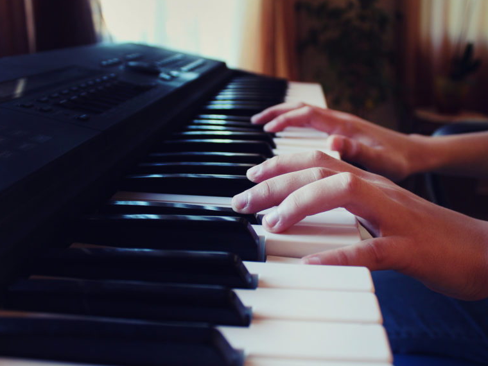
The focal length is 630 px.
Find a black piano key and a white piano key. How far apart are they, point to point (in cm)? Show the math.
Black piano key: at (128, 300), depth ≈ 21.4 cm
White piano key: at (311, 340), depth ≈ 21.0 cm
Difference across the image ≈ 6.3 cm
Depth difference = 21.4 − 21.0 = 0.4 cm
Total distance = √(difference across the image² + depth difference²) = √(6.3² + 0.4²) = 6.3 cm
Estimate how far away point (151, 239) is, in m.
0.258
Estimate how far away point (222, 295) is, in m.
0.214
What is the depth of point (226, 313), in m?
0.214
